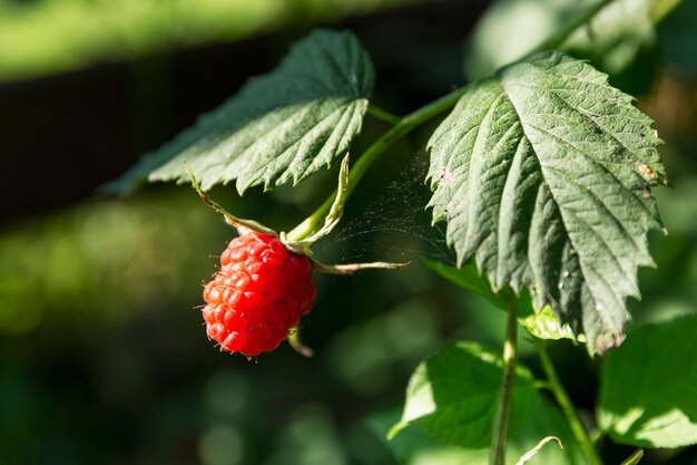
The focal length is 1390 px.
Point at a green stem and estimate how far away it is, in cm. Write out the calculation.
Pixel: (374, 156)
Edge pixels: (290, 239), (463, 87)
Size in pixels = sqrt((463 - 290)^2 + (239 - 87)^2) = 230 px
Actual size ≈ 4.1 cm
Depth = focal length * actual size / size in pixels = 1390 * 4.1 / 230 = 24.8 cm
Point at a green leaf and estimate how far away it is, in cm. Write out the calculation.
Pixel: (551, 189)
Edge pixels: (504, 68), (611, 345)
Size in pixels = sqrt((611 - 504)^2 + (345 - 68)^2) = 297 px
Actual size ≈ 4.7 cm
Depth = focal length * actual size / size in pixels = 1390 * 4.7 / 297 = 22.0 cm
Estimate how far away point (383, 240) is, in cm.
27.0
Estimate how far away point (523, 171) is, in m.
0.22
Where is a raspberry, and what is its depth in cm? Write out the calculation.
Pixel: (256, 294)
Edge pixels: (228, 349), (282, 244)
Size in pixels = sqrt((282 - 228)^2 + (349 - 244)^2) = 118 px
Actual size ≈ 2.0 cm
Depth = focal length * actual size / size in pixels = 1390 * 2.0 / 118 = 23.6 cm
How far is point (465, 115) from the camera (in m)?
0.23
